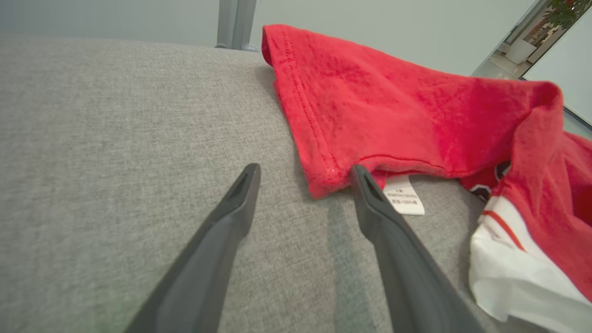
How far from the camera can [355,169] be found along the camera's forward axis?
0.326 feet

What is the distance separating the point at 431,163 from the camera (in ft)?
0.476

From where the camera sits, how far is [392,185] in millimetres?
145

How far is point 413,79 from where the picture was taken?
0.173m

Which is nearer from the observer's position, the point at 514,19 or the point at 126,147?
the point at 126,147

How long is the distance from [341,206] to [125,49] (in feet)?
0.630

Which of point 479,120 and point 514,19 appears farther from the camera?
point 514,19

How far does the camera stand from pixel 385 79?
0.544ft

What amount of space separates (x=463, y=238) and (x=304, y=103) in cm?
13.1

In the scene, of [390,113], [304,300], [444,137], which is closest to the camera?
[304,300]

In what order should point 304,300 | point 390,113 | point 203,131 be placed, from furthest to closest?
point 390,113 > point 203,131 > point 304,300

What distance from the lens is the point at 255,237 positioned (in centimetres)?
9.4

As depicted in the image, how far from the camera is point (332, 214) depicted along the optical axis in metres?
0.115

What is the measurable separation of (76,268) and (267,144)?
96 millimetres

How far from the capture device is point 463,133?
0.546 ft

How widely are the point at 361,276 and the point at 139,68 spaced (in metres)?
0.184

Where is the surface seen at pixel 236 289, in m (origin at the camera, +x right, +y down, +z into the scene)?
(-0.021, 0.046, 0.080)

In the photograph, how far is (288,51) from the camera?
16.7cm

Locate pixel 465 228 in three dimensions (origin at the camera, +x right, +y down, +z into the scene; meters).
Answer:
(0.109, 0.044, 0.142)

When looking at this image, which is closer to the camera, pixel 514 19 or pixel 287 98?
pixel 287 98

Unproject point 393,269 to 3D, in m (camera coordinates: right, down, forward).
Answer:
(0.028, 0.032, 0.065)

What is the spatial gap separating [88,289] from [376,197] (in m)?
0.100

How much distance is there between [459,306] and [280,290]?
0.057 meters
